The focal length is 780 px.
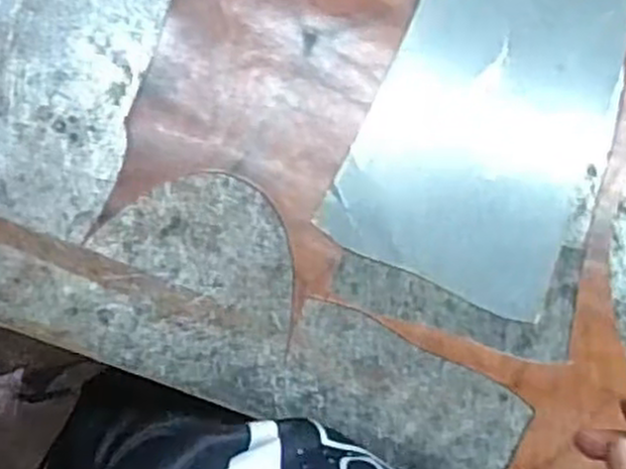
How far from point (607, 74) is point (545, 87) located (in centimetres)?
4.7

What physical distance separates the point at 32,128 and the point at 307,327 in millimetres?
214

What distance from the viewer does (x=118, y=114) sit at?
0.484 m

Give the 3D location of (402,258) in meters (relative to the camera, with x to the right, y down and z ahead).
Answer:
(0.058, 0.016, 0.522)

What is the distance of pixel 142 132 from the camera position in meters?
0.490

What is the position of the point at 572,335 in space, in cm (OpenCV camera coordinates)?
(17.7, 6.9, 54.9)

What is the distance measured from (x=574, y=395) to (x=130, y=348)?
29.8 cm

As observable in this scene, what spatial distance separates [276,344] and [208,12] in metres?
0.218

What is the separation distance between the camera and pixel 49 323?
46.9cm

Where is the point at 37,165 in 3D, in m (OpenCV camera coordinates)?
(-0.170, -0.042, 0.472)

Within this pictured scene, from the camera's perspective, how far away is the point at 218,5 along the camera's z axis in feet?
1.638

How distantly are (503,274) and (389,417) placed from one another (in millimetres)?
124

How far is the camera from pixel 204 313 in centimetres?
49.2

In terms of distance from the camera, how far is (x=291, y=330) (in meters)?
0.505

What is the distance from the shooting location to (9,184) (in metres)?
0.466

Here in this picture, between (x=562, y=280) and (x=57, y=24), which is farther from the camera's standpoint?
(x=562, y=280)

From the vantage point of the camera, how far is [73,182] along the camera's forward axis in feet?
1.564

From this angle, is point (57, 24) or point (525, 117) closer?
point (57, 24)

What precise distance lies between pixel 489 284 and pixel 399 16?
0.622 feet

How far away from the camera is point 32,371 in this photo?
1.314 m

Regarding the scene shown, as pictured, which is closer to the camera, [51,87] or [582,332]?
[51,87]
